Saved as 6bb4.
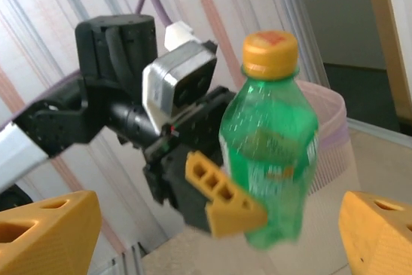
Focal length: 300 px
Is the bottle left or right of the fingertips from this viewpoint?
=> right
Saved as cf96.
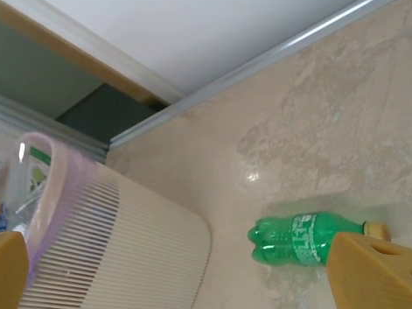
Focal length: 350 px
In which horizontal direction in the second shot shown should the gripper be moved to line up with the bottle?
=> right
